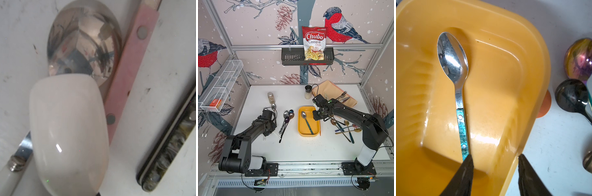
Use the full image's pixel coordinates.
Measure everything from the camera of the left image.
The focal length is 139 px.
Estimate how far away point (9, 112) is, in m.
0.077
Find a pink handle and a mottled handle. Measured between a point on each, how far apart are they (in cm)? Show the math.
Pink handle: pixel (130, 68), depth: about 8.0 cm
Mottled handle: pixel (194, 113), depth: about 9.0 cm
Offset in the image plane: about 5.1 cm
Depth offset = 9.0 - 8.0 = 1.0 cm
Straight-line distance = sqrt(offset in the image plane^2 + depth offset^2) = sqrt(5.1^2 + 1.0^2) = 5.2 cm
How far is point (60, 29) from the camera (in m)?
0.070
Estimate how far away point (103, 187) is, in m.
0.099
